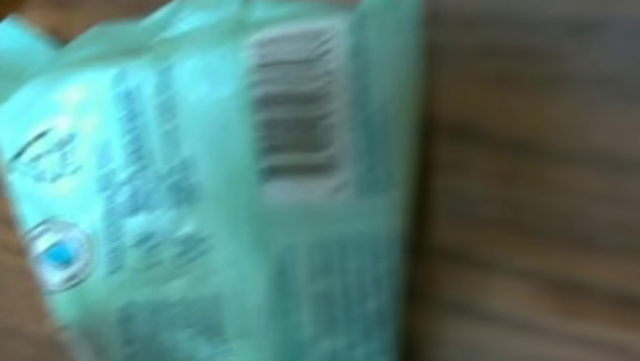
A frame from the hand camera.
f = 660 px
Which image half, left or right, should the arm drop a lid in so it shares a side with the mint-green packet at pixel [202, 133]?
Left
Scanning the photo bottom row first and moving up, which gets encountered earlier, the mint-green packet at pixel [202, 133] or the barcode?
The mint-green packet
